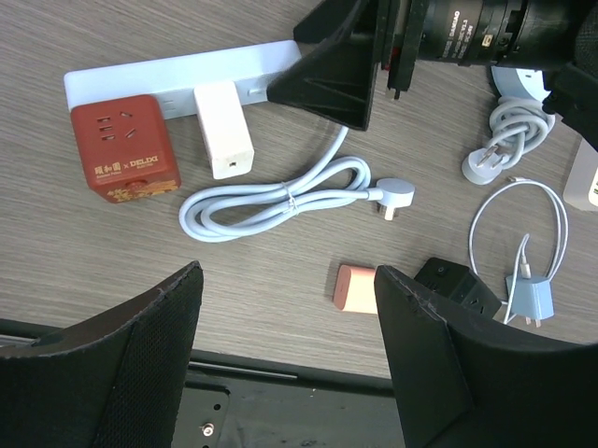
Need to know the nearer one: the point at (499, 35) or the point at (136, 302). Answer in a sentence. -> For the point at (499, 35) versus the point at (136, 302), closer to the camera is the point at (136, 302).
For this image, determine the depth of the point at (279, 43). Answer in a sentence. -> From the lens, the point at (279, 43) is about 28 cm away.
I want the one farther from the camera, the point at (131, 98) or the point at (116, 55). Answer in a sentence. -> Comparing how far the point at (131, 98) and the point at (116, 55) are from the camera, the farther is the point at (116, 55).
